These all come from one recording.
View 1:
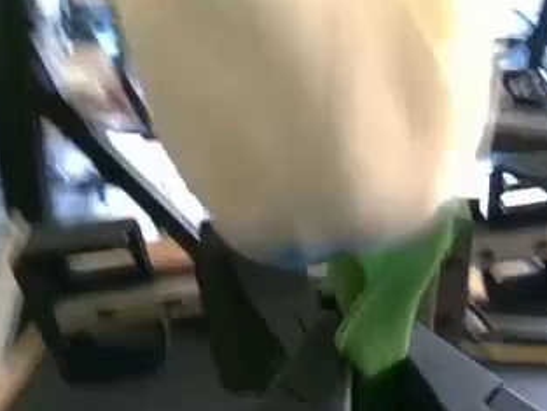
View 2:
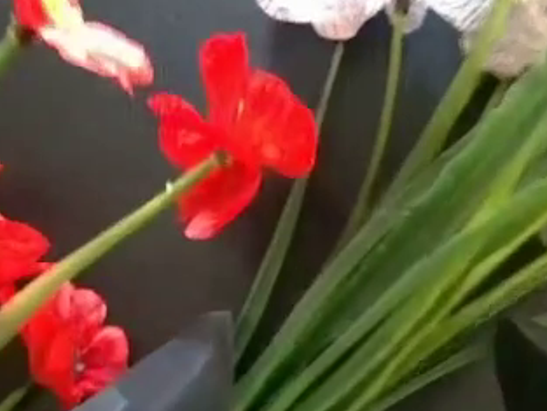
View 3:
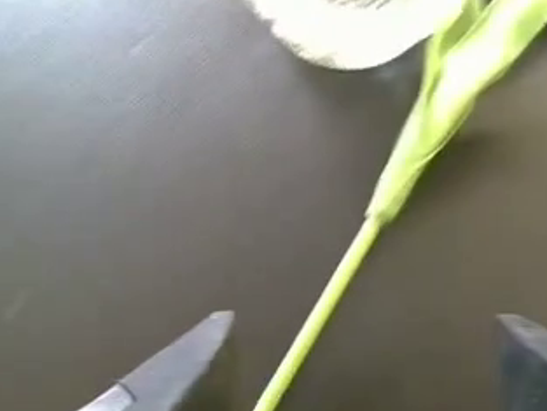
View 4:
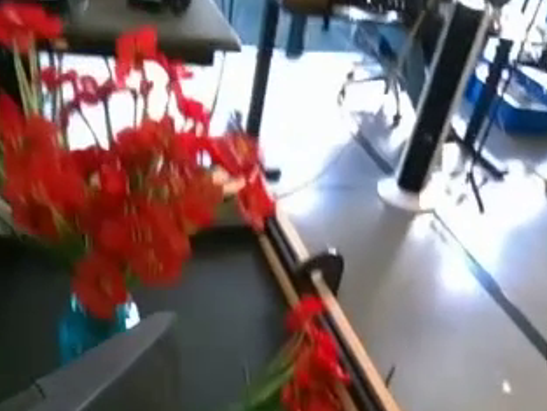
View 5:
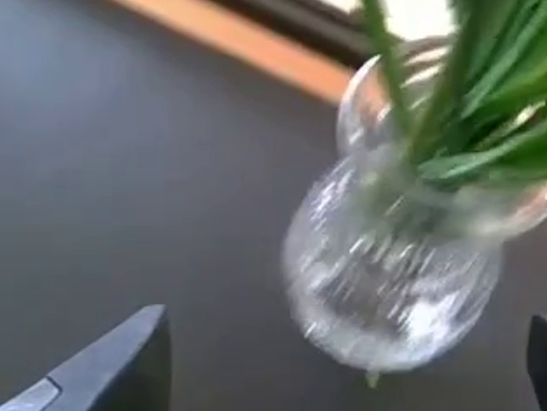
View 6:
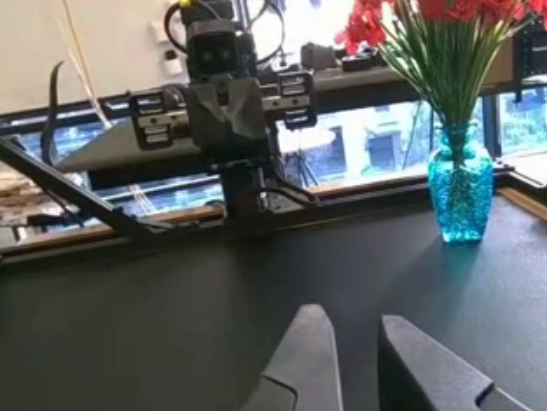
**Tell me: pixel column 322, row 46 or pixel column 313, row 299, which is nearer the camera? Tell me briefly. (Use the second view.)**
The closer one is pixel column 313, row 299.

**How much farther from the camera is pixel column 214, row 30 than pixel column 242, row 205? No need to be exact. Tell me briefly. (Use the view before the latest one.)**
Pixel column 214, row 30 sits 4cm further back.

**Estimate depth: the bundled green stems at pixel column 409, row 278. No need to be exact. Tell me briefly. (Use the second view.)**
I'd estimate 9cm.

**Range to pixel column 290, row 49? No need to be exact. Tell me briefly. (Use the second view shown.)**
Pixel column 290, row 49 sits about 12cm away.

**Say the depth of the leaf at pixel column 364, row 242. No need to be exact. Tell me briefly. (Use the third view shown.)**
16cm or so.

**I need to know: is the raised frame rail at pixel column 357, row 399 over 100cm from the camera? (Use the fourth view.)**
Nope

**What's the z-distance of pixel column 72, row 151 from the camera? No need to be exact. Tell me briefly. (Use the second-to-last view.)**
27cm, roughly.

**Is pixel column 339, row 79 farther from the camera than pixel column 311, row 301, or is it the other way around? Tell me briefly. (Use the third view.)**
It's pixel column 339, row 79.

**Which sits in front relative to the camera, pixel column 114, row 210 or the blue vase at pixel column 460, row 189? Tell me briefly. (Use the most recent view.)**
Going with the blue vase at pixel column 460, row 189.

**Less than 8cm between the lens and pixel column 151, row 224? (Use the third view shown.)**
Nope

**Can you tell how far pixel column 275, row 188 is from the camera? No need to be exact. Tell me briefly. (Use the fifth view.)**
About 26cm from the camera.

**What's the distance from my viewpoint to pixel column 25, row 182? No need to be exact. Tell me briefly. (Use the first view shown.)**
Somewhere near 53cm.

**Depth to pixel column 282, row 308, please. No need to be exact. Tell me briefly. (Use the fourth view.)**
It's 69cm away.

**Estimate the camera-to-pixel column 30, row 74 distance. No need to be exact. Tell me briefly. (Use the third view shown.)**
I'd say 19cm.

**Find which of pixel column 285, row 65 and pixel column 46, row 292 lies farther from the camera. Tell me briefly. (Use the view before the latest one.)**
Pixel column 285, row 65, by depth.

